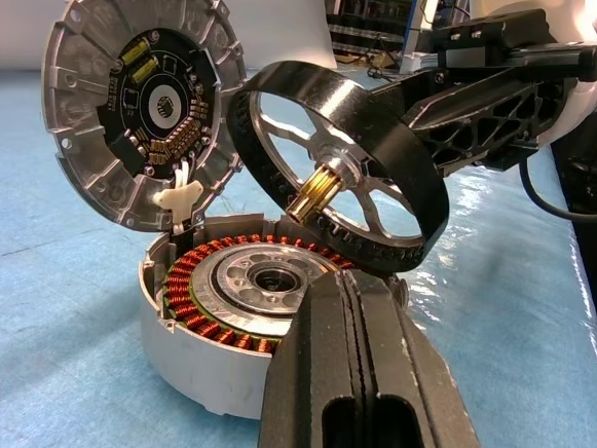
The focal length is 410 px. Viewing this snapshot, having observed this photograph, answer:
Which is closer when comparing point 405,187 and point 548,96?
point 405,187

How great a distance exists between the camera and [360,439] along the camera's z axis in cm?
6.2

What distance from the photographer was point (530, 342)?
0.181 meters

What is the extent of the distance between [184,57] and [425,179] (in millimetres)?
102

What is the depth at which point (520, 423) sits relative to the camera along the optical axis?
5.47 inches

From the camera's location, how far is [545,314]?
0.202 meters

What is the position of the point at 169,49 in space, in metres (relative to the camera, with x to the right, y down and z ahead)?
(-0.046, -0.062, 0.144)

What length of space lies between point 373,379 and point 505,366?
0.131m

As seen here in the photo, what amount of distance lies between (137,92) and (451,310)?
16.6 cm

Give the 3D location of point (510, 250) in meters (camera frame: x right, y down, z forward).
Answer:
(0.141, 0.018, 0.265)

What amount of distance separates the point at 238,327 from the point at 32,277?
10.8 cm

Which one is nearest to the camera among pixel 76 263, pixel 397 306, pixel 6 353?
pixel 397 306

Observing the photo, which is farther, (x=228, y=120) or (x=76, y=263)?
(x=76, y=263)

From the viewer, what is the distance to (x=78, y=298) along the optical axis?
16.4cm

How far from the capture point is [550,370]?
0.166m

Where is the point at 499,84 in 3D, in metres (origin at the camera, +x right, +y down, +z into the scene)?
(0.072, -0.049, 0.142)

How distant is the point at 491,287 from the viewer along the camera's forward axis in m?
0.220

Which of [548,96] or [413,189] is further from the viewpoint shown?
[548,96]

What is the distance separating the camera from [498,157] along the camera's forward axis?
164mm

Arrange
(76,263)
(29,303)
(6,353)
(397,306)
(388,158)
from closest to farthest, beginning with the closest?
(397,306)
(388,158)
(6,353)
(29,303)
(76,263)

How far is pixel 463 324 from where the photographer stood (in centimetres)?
18.6

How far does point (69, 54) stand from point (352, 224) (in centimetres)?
11.6

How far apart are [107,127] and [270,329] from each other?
82 millimetres
